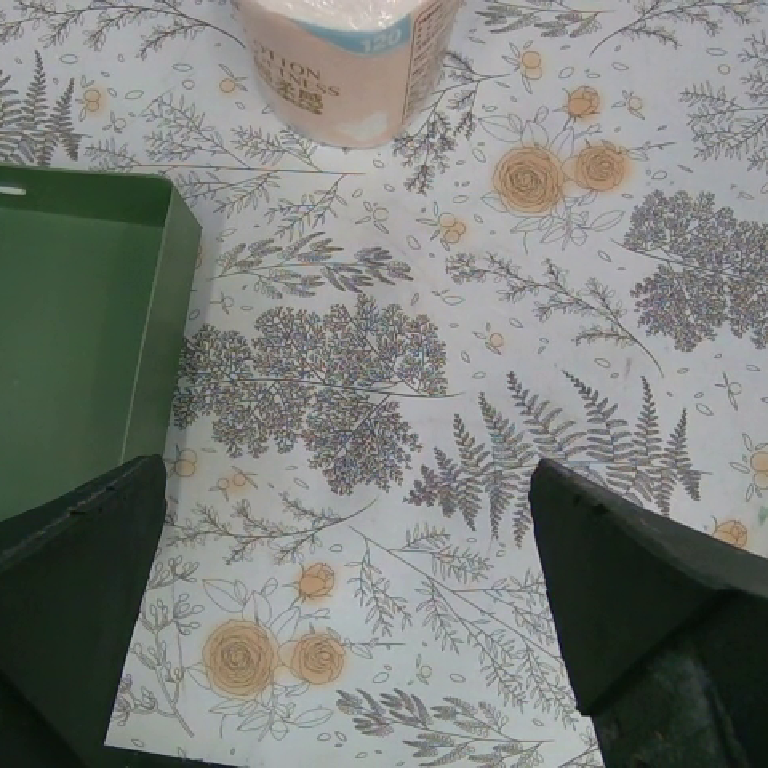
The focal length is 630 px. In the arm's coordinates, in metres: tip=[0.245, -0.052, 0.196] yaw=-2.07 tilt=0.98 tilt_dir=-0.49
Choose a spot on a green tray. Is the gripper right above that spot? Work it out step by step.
Green tray: at (15, 296)
Where the gripper would land: (351, 465)
Gap right in the picture ≈ -0.187 m
Gap up in the picture ≈ 0.092 m
Picture right, in the arm's axes = (cos(yaw), sin(yaw)) = (cos(-2.07), sin(-2.07)) = (-0.479, -0.878)
Picture up, in the arm's axes = (-sin(yaw), cos(yaw)) = (0.878, -0.479)
Move = gap right · picture right + gap up · picture up = -0.187 · (-0.479, -0.878) + 0.092 · (0.878, -0.479) = (0.170, 0.120) m
New position = tip + move = (0.245, -0.052) + (0.170, 0.120) = (0.415, 0.068) m
Distance to move = √(0.170² + 0.120²) = 0.208 m
Lined up (within 0.02 m)? 0.208 ≥ 0.02, so no
